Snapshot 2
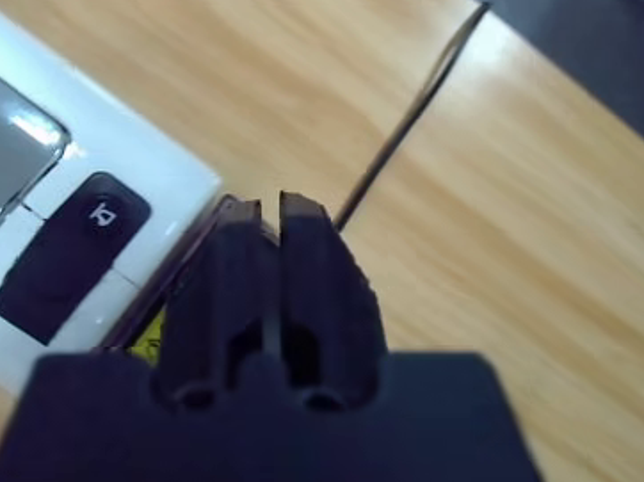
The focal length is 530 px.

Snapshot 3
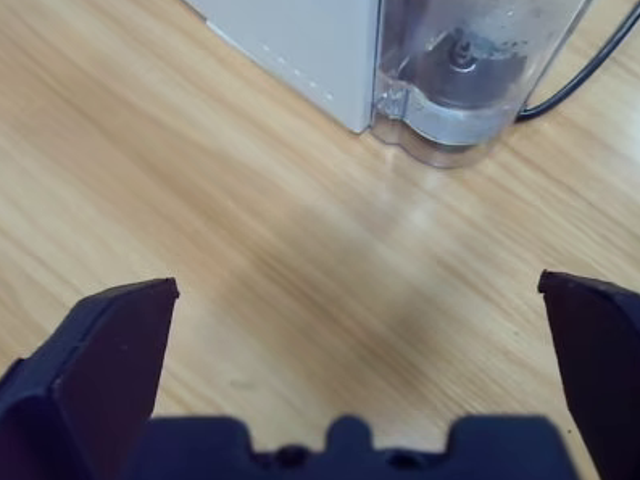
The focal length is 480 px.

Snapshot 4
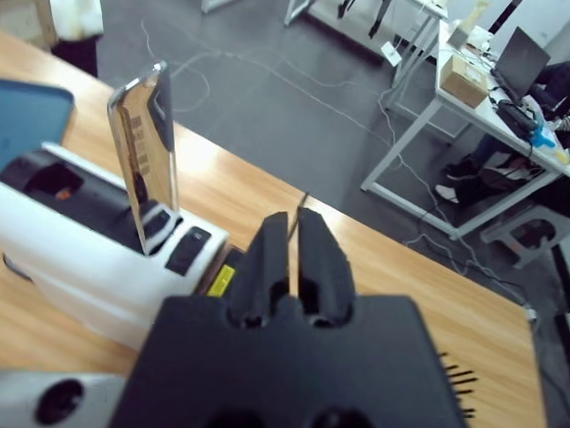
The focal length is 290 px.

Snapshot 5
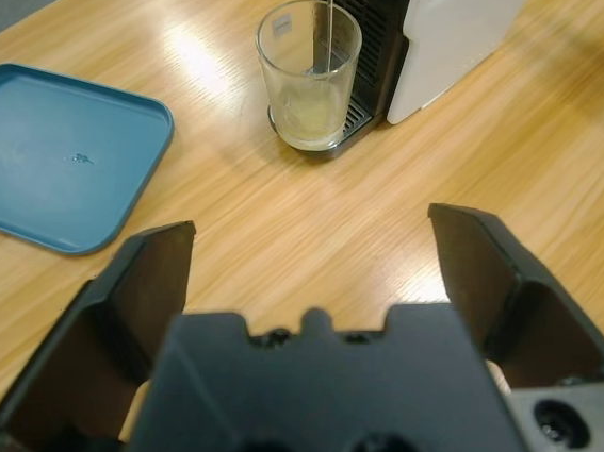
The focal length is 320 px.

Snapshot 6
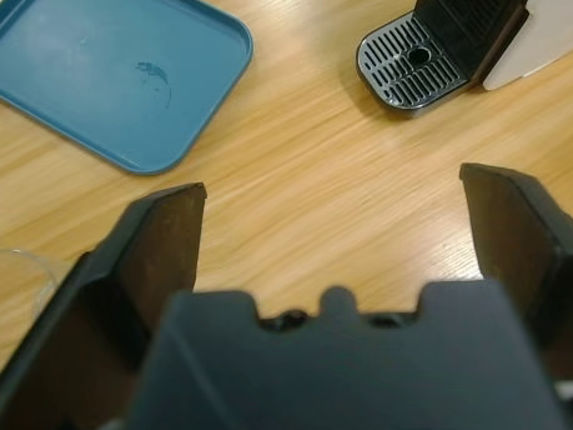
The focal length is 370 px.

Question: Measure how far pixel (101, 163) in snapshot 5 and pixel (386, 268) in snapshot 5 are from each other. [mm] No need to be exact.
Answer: 286

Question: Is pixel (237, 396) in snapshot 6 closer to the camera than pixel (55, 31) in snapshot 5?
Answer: Yes.

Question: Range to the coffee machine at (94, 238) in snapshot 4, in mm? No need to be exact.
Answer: 246

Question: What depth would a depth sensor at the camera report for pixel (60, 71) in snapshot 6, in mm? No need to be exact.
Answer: 360

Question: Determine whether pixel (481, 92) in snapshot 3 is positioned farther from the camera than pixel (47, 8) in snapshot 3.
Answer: No.

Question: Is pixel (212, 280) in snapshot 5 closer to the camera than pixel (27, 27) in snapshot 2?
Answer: Yes.

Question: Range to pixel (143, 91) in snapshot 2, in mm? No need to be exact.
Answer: 364

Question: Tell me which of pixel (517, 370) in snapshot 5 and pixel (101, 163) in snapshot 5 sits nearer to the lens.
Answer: pixel (517, 370) in snapshot 5

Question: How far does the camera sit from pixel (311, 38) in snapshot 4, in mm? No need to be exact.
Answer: 3016

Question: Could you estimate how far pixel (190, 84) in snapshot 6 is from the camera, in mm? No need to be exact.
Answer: 346

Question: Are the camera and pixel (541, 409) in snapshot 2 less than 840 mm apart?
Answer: Yes.

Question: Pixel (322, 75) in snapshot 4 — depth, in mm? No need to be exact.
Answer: 2671

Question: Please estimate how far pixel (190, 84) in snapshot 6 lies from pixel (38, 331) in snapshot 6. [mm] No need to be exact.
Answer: 313

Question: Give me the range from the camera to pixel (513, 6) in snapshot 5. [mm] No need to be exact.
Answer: 297

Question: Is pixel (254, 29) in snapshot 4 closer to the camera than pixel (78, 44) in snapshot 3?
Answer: No.

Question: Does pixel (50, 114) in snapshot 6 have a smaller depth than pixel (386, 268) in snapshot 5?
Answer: No.

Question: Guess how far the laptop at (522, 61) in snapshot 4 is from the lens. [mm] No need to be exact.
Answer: 1656

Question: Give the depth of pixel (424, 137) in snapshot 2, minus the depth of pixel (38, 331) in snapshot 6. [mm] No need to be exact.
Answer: 362

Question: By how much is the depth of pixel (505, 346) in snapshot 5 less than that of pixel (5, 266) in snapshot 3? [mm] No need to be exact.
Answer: 194

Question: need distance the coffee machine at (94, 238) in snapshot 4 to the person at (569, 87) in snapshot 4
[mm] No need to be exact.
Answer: 2693

